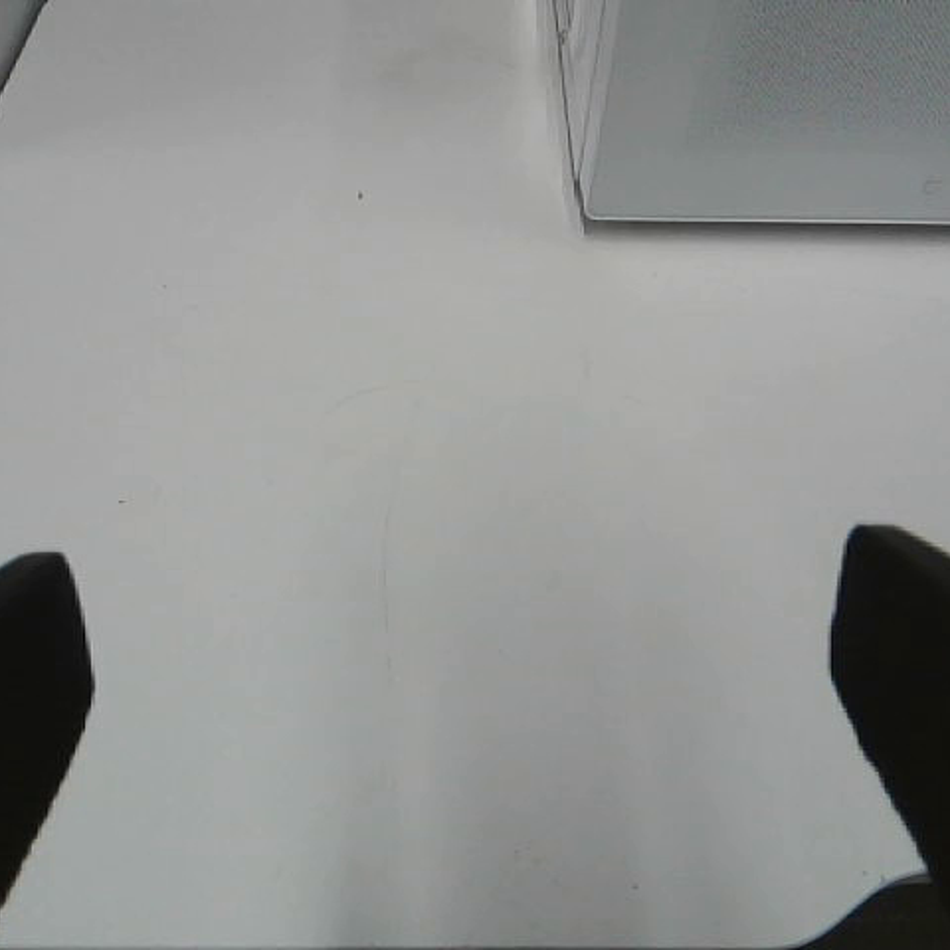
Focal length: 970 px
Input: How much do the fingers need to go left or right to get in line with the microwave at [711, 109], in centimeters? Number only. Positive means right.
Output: +12.5
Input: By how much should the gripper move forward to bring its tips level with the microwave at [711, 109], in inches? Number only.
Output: 15.5
